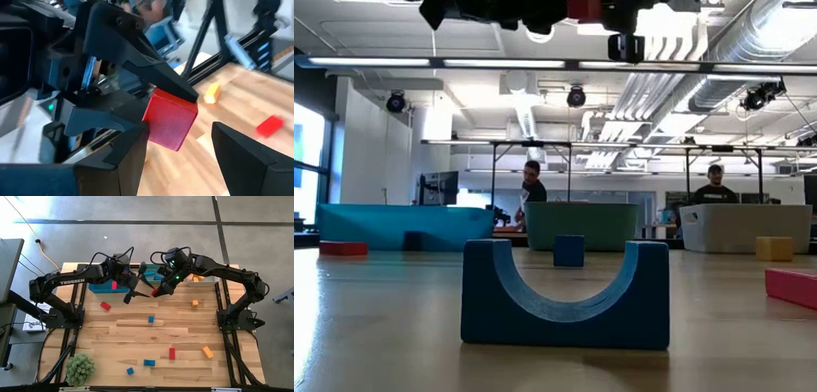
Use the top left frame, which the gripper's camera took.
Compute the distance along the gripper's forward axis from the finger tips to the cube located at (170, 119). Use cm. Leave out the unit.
0.7
